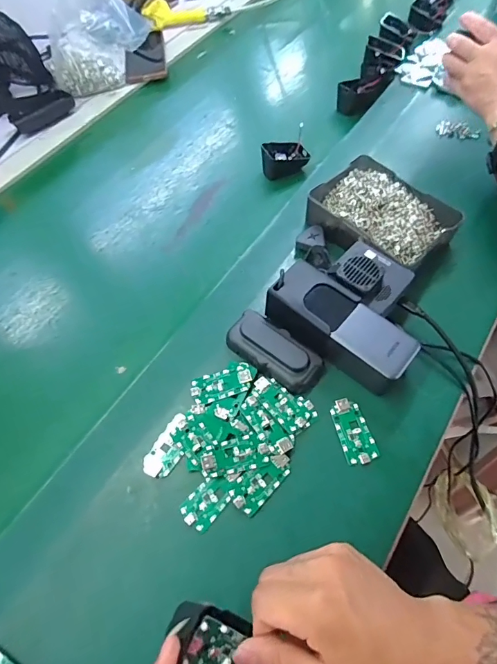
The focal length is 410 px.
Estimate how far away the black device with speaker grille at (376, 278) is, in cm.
44.9
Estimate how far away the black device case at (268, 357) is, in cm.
44.1
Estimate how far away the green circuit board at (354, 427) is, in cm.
40.6
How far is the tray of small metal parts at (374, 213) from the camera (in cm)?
51.7
